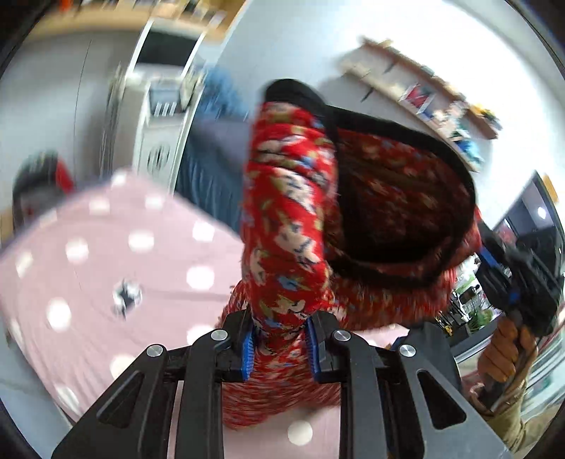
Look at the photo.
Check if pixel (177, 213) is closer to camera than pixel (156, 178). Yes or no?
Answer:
Yes
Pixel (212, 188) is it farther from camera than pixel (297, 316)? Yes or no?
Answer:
Yes
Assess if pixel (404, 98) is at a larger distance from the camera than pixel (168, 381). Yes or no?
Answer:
Yes
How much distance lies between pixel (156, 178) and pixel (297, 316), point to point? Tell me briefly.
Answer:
Best guess: 49.4in.
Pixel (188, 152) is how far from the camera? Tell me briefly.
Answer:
About 51.3in from the camera.
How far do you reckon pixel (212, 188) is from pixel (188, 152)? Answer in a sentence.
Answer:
They're about 12.6in apart.
